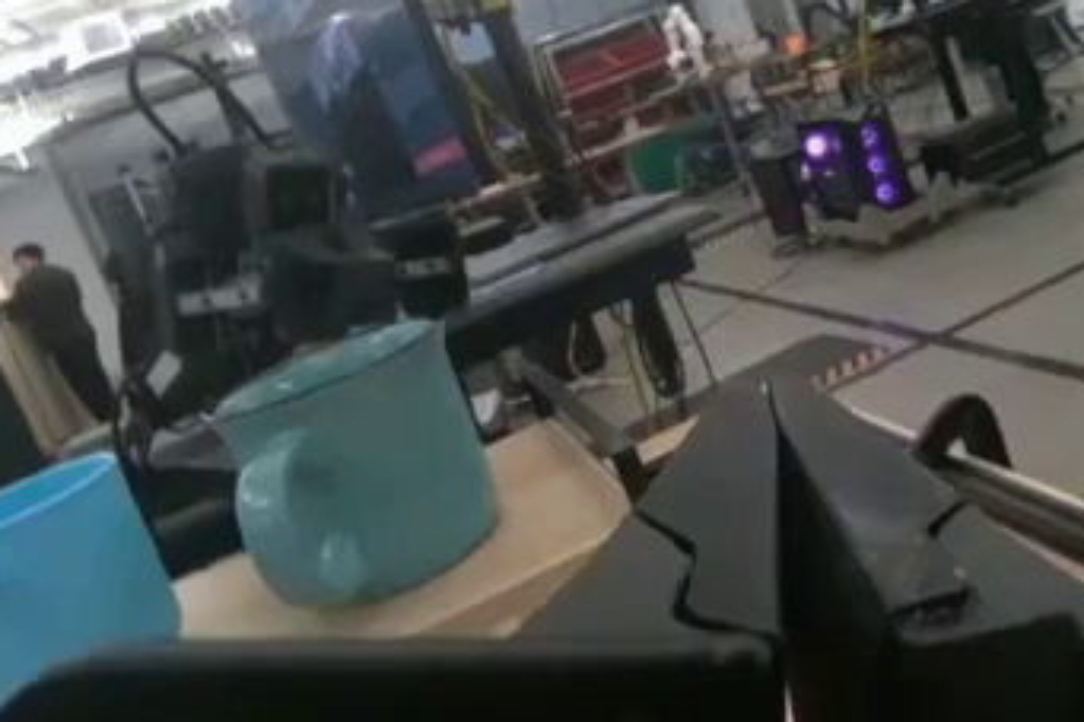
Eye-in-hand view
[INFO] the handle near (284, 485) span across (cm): 3.8
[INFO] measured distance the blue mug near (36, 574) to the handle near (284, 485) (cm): 10.0
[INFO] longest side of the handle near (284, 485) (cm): 6.6
